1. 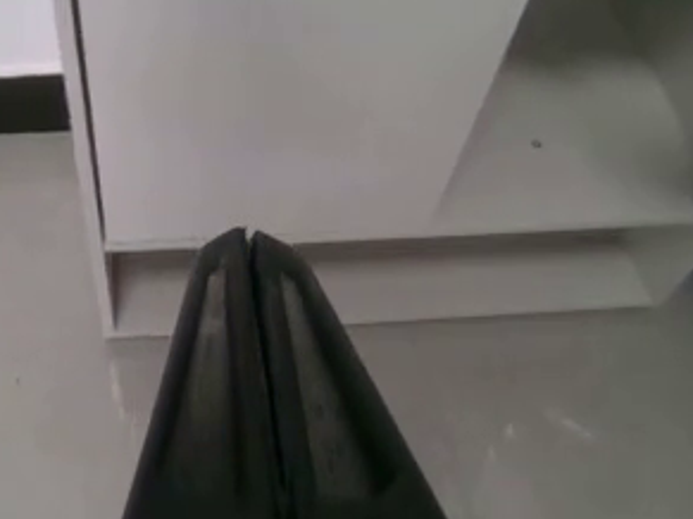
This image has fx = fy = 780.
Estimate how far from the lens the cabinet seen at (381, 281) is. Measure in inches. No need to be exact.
27 inches
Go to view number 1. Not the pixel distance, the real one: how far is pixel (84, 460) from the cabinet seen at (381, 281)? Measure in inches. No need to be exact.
11 inches
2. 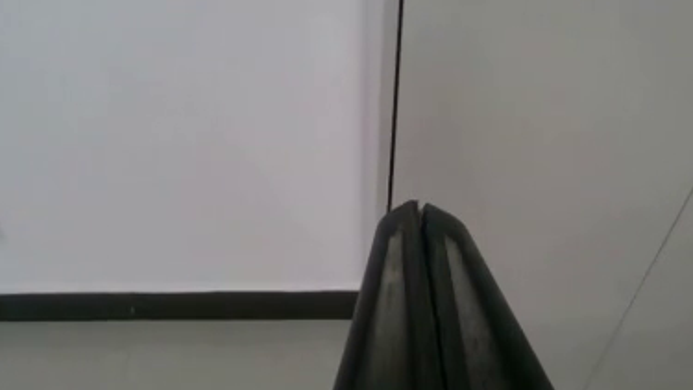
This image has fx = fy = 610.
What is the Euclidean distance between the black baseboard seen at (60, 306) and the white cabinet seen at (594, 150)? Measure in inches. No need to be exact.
31 inches
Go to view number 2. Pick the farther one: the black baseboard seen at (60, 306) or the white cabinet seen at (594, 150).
The black baseboard
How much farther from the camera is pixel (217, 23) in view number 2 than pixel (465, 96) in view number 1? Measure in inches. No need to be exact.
6 inches
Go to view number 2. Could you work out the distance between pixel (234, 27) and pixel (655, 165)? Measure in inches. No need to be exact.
17 inches
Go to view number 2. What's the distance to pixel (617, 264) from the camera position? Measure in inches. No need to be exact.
20 inches
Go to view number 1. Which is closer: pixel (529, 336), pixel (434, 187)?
Pixel (434, 187)
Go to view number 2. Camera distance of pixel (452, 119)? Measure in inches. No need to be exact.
16 inches
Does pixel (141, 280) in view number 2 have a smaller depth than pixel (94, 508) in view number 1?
No
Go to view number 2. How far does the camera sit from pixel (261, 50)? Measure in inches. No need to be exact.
26 inches
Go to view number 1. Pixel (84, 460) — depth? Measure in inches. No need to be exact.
22 inches
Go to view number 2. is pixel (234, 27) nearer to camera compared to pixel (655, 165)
No
